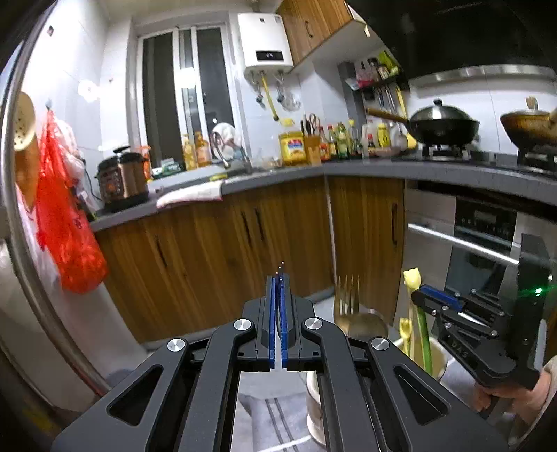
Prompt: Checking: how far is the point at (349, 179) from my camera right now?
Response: 86.8 centimeters.

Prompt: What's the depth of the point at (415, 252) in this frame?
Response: 62.0 centimeters.

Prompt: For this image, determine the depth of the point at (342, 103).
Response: 129.2 centimeters.

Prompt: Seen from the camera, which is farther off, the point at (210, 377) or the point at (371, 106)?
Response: The point at (371, 106).

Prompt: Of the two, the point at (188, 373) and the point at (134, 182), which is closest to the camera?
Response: The point at (188, 373).

